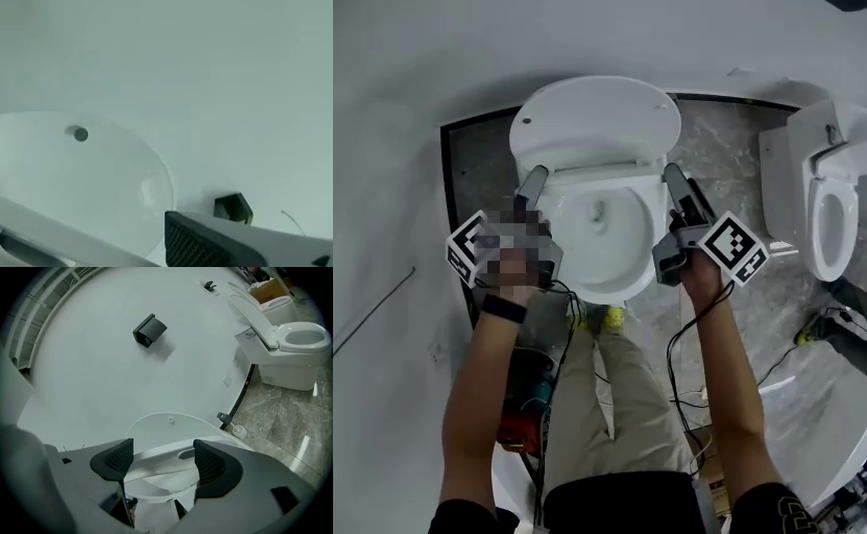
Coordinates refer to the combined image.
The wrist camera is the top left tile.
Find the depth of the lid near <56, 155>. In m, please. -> Around 0.169 metres.
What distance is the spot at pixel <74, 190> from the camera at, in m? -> Around 0.197 metres.
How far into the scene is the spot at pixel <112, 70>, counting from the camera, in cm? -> Around 42.7 centimetres.
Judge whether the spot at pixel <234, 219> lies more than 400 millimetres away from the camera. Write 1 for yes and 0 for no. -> 1
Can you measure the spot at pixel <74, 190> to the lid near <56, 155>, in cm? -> Around 5.3 centimetres.
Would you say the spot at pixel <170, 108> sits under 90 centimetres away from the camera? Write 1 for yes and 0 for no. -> 1
